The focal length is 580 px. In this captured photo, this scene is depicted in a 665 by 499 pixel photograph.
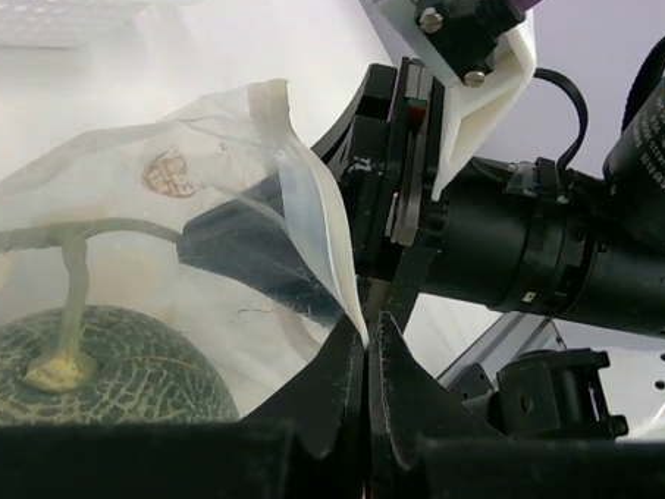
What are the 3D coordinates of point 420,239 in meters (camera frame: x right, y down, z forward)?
(0.027, -0.003, 0.175)

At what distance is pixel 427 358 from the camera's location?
1.713ft

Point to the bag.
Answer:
(304, 217)

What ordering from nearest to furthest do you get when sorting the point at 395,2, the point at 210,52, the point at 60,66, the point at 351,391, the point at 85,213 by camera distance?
the point at 351,391
the point at 395,2
the point at 85,213
the point at 60,66
the point at 210,52

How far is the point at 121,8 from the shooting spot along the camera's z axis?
1.095ft

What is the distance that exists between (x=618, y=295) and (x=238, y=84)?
1.223 feet

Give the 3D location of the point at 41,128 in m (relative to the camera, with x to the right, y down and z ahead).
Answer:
(-0.174, -0.072, 0.351)

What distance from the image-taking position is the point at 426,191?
17.7cm

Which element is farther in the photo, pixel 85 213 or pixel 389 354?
pixel 85 213

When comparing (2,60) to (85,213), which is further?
(2,60)

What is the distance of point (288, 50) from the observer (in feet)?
1.829

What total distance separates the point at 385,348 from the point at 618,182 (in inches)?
4.52

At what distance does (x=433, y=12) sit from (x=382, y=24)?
2.024ft

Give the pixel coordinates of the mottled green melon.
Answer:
(25, 394)

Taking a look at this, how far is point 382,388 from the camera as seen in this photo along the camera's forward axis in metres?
0.093

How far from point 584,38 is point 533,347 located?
13.78 inches

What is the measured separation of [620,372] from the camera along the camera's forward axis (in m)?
0.382

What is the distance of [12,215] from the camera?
0.273 metres

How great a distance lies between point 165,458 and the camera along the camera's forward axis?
0.034m
